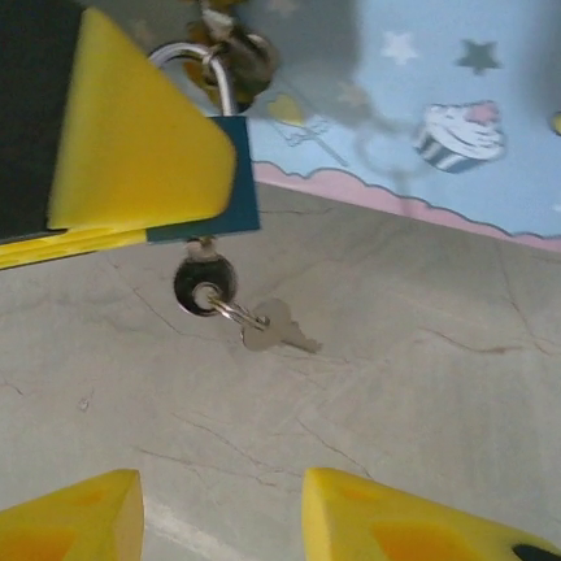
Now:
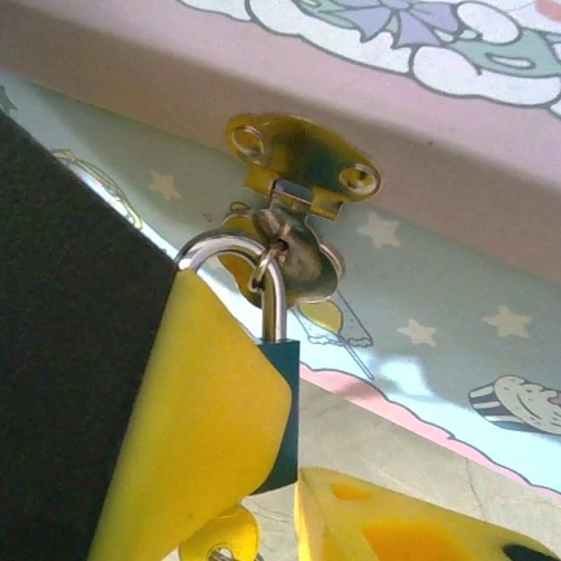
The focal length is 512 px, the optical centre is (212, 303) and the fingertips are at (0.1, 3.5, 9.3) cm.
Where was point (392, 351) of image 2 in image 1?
[346, 125]
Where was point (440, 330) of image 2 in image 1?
[362, 82]
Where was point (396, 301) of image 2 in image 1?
[322, 69]
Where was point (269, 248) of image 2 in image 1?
[211, 47]
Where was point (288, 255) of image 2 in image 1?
[233, 56]
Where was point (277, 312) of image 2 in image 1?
[224, 97]
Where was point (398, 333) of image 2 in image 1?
[340, 102]
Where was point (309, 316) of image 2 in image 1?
[276, 116]
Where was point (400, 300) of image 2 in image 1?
[323, 66]
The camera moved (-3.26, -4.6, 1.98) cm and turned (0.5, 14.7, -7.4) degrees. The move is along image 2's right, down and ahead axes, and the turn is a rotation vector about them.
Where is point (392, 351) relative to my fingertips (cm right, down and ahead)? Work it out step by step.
In image 1: (346, 125)
Lens distortion: small
Without the rotation = (346, 125) rotated by (-0.5, -14.7, 7.4) degrees = (232, 146)
Shift in y = 146 - 351 = -205 px
Pixels from centre = 146 - 303 = -157 px
Depth = (focal length × move down - pixels from centre × move ahead) / shift = (512 × (-4.6) - (-157) × 1.98) / (-205) = (-2355.2 - (-310.86)) / (-205) = -2044.34 / (-205) = 10.0 cm
Right of the camera = (x - centre x) × depth / focal length = (392 - 212) × 10.0 / 512 = 3.5 cm
Down from the camera = (y - centre y) × depth / focal length = (351 - 303) × 10.0 / 512 = 0.9 cm
From the fingertips = (right, down, depth) - fingertips = (3.5, 0.9, 10.0) - (0.1, 3.5, 9.3) = (3.4, -2.6, 0.7) cm
Between the fingers? no
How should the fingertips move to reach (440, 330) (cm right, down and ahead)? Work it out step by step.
In image 1: (362, 82)
Lens distortion: small
Without the rotation = (362, 82) rotated by (-0.5, -14.7, 7.4) degrees = (252, 109)
Shift in y = 109 - 330 = -221 px
Pixels from centre = 109 - 303 = -194 px
Depth = (focal length × move down - pixels from centre × move ahead) / shift = (512 × (-4.6) - (-194) × 1.98) / (-221) = (-2355.2 - (-384.12)) / (-221) = -1971.08 / (-221) = 8.9 cm
Right of the camera = (x - centre x) × depth / focal length = (440 - 212) × 8.9 / 512 = 4.0 cm
Down from the camera = (y - centre y) × depth / focal length = (330 - 303) × 8.9 / 512 = 0.5 cm
From the fingertips = (right, down, depth) - fingertips = (4.0, 0.5, 8.9) - (0.1, 3.5, 9.3) = (3.9, -3.0, -0.4) cm
Between the fingers? no
